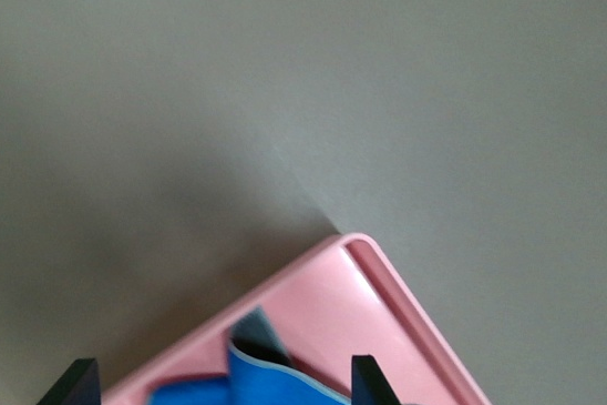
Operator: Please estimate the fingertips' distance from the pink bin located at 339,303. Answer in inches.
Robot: That's about 9.4 in.
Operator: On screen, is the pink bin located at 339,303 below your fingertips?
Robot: No.
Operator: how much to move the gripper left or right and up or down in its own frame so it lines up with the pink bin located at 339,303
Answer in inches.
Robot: You'd move 3.5 in right and 2.1 in down.
